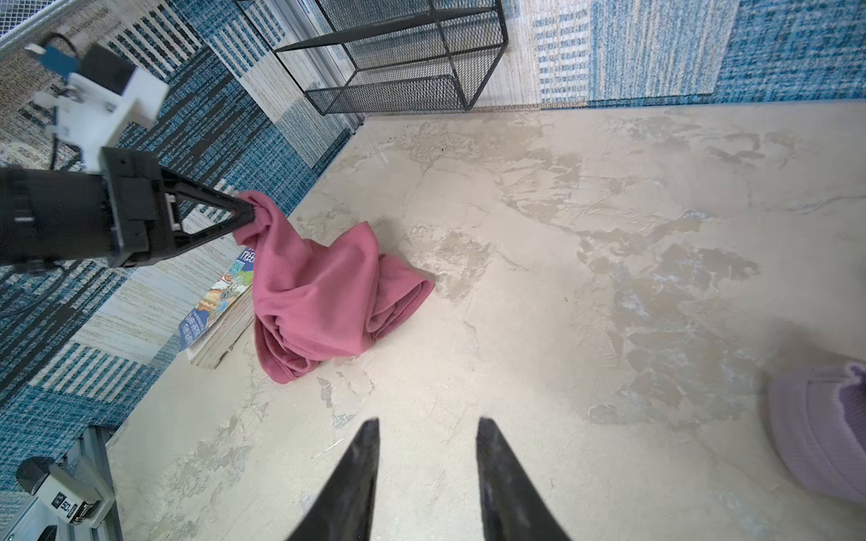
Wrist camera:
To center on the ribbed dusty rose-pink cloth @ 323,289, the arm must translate left.
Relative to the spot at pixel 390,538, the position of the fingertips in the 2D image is higher.
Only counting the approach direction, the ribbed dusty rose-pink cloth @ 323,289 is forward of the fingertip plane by 8 inches.
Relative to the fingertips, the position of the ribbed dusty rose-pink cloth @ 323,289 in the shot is higher.
